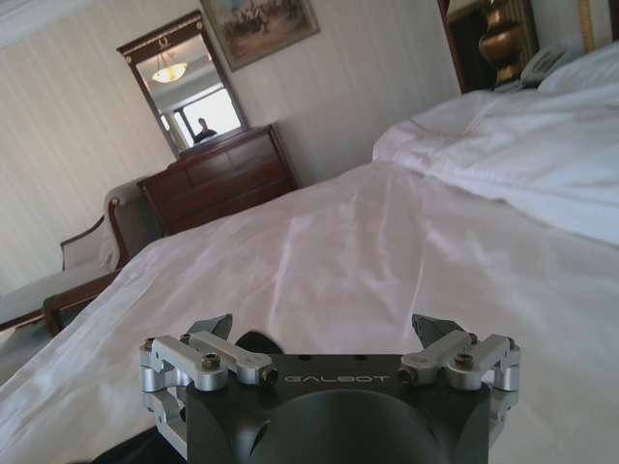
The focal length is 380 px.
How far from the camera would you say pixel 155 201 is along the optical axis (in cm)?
301.9

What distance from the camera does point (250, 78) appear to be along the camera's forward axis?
3177 mm

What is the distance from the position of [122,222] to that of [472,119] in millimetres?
2554

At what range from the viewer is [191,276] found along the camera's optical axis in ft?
3.112

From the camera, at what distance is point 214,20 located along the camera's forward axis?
3.027 metres

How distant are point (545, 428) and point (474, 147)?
0.604 m

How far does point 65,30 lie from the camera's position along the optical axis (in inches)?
120.29

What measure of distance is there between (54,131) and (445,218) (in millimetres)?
3693

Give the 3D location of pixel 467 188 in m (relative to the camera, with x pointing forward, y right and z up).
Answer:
(0.769, 0.331, 0.093)

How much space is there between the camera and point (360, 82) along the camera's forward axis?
3.189m

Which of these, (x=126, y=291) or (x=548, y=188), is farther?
(x=126, y=291)

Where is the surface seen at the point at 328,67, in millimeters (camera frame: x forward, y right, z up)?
(3151, 194, 1398)

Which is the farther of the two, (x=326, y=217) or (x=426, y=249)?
(x=326, y=217)

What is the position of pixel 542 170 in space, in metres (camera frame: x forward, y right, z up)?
(0.538, 0.339, 0.092)

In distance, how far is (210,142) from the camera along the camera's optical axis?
330.9cm

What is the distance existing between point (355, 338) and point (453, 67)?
10.817 feet

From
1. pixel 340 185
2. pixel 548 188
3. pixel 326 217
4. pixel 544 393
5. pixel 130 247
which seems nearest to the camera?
pixel 544 393

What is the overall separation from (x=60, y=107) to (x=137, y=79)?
76.2cm

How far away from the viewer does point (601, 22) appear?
1588 millimetres

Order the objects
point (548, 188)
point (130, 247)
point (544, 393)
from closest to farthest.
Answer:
point (544, 393), point (548, 188), point (130, 247)

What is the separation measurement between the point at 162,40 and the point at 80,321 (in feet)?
8.942

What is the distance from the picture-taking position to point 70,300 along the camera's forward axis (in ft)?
5.417

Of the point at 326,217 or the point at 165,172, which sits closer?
the point at 326,217
